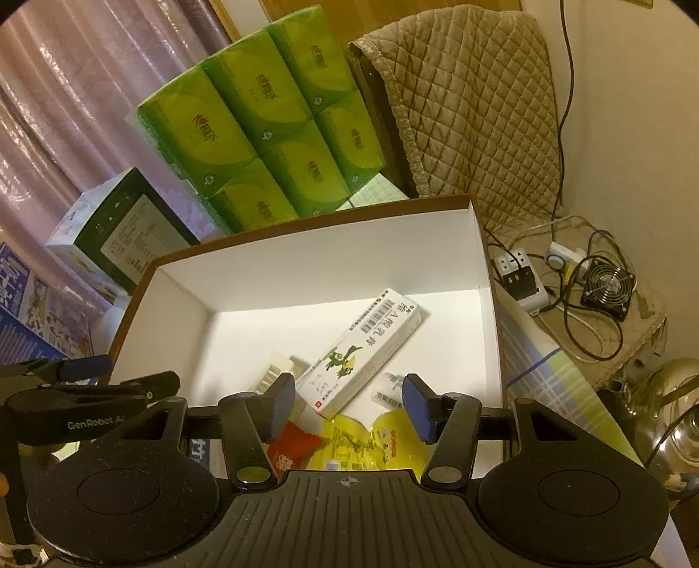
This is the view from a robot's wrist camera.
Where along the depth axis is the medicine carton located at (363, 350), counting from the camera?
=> Approximately 273 millimetres
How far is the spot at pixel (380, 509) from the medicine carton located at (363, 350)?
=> Approximately 225 millimetres
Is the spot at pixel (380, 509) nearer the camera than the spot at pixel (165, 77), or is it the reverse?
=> The spot at pixel (380, 509)
